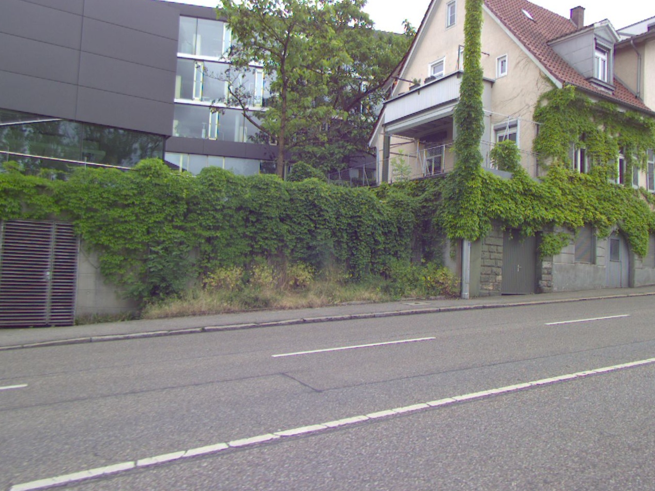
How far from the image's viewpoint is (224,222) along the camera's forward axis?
12.8 meters

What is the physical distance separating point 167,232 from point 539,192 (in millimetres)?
12080

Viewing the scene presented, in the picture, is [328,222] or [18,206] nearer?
[18,206]

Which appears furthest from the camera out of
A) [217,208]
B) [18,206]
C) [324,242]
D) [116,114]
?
[116,114]

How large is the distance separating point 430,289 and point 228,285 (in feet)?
19.8

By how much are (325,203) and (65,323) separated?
282 inches

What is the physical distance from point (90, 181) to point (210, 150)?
25.5 m

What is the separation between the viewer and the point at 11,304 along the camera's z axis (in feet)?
34.3

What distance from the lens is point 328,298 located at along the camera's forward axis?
514 inches

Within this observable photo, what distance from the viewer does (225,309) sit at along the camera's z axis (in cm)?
1140

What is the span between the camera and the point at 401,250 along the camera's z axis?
51.6 ft

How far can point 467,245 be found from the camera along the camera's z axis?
15.5 meters

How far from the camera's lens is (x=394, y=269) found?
15067 mm

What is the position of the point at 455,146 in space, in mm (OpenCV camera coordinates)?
(3743, -2789, 14819)

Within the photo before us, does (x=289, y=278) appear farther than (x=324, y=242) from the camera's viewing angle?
No

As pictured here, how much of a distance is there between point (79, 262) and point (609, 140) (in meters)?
18.8

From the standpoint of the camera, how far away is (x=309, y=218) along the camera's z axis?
13.9m

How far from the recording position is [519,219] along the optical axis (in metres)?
16.7

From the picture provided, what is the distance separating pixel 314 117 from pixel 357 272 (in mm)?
5314

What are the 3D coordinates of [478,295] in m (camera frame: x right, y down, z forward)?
(4.30, 1.38, 14.58)

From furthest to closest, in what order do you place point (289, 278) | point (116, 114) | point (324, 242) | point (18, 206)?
1. point (116, 114)
2. point (324, 242)
3. point (289, 278)
4. point (18, 206)

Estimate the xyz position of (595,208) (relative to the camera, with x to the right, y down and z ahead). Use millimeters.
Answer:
(9947, -1342, 19020)

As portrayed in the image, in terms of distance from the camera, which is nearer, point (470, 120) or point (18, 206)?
point (18, 206)
